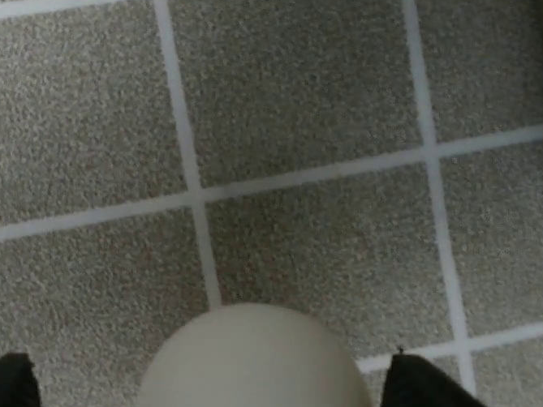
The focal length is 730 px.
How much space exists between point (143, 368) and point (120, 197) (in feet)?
0.11

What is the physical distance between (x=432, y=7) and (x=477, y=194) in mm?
38

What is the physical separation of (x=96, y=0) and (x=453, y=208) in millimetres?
81

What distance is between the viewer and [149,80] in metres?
0.14

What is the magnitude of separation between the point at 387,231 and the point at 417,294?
0.047 ft

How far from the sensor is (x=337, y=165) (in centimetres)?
14.6

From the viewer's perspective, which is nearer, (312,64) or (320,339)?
(320,339)

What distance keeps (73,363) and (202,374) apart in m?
0.04

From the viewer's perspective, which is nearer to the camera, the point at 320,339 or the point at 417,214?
the point at 320,339

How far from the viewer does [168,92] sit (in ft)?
0.45

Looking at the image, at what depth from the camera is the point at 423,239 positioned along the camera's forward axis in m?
0.15

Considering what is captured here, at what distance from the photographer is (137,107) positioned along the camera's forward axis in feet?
0.45

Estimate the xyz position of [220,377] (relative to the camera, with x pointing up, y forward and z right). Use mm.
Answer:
(-27, 112, -8)

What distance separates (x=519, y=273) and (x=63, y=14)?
0.10 metres

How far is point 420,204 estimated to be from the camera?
0.15m

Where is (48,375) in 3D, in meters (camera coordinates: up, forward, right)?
(-0.033, 0.135, -0.042)

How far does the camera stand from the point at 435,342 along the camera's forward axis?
0.498ft

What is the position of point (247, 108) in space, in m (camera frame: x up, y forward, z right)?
(0.018, 0.142, -0.005)

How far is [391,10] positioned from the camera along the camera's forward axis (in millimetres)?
148

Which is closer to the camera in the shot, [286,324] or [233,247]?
[286,324]

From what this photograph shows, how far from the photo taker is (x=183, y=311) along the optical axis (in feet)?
0.46
